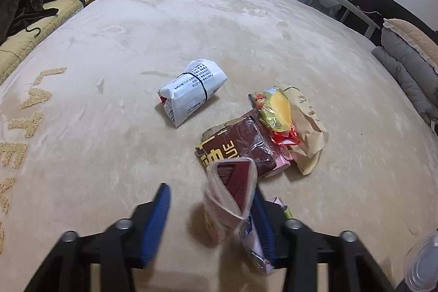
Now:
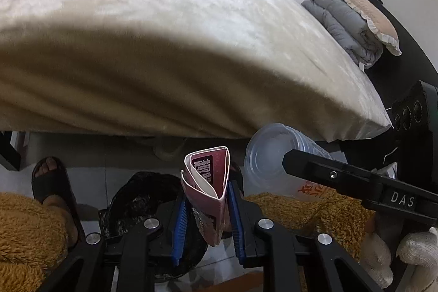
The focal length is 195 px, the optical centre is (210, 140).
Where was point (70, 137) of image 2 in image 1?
hidden
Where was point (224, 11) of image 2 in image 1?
hidden
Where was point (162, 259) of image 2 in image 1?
on the gripper
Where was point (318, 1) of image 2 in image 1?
[389, 50]
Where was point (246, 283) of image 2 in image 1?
out of view
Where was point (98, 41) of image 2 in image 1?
out of view
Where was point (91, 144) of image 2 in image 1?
hidden
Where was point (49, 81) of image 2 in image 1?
out of view
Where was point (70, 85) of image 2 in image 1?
out of view
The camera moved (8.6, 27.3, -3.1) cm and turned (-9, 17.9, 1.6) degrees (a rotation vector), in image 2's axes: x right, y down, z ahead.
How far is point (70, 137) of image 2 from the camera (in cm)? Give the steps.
Match in image 1: hidden, so can't triangulate
Estimated depth: about 49.2 cm
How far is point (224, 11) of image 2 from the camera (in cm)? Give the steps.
Match in image 1: hidden, so can't triangulate
Estimated depth: about 24.2 cm
